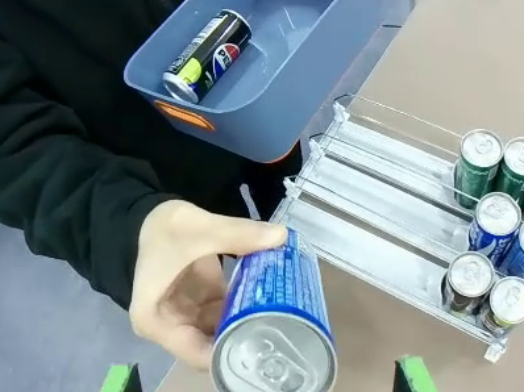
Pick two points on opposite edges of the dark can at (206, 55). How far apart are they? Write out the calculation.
Physical size ≈ 5.1 cm
Opposite edges: (191, 42), (224, 71)
Apparent size = √((224 − 191)² + (71 − 42)²) = 44 px
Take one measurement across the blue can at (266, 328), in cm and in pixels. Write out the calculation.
Physical size ≈ 4.6 cm
Opposite edges: (216, 339), (327, 316)
Apparent size = √((327 − 216)² + (339 − 316)²) = 113 px
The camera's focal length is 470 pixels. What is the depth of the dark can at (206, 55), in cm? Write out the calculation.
Distance from the camera = focal length × physical size / apparent size = 470 × 5.1 / 44 = 54.5 cm
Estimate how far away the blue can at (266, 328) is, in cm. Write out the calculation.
Distance from the camera = focal length × physical size / apparent size = 470 × 4.6 / 113 = 19.1 cm
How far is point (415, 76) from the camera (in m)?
0.742
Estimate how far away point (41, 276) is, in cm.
191.3
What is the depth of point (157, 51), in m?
0.511
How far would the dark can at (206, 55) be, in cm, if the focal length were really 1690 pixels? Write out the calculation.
Distance from the camera = focal length × physical size / apparent size = 1690 × 5.1 / 44 = 195.9 cm
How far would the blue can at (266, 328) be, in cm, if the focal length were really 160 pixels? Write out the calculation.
Distance from the camera = focal length × physical size / apparent size = 160 × 4.6 / 113 = 6.5 cm
